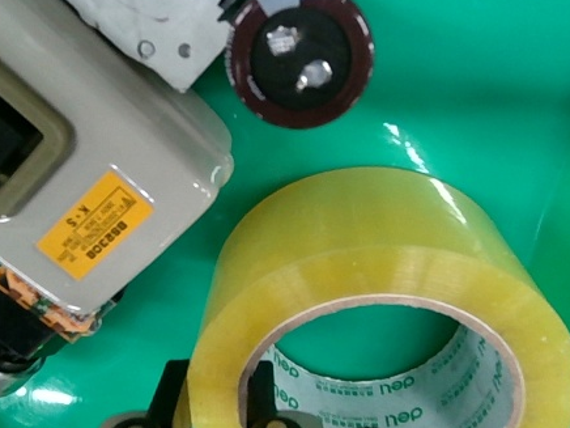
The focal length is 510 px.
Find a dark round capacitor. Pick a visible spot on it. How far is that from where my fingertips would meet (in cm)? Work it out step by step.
Where the fingertips would meet: at (219, 389), depth ≈ 16.4 cm
Dark round capacitor: at (300, 54), depth ≈ 10.1 cm
Forward = object depth - fingertip depth = 10.1 - 16.4 = -6.3 cm
Right of the fingertips ≈ 2.0 cm
Down from the fingertips ≈ -9.1 cm
Total distance = √(forward² + right² + down²) = √((-6.3)² + 2.0² + (-9.1)²) = 11.2 cm
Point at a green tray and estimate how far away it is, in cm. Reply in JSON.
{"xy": [520, 35], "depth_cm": 14.2}
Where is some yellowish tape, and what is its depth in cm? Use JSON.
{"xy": [391, 271], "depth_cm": 12.0}
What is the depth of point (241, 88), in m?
0.105
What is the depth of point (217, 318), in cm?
13.1
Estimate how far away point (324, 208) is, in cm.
13.9
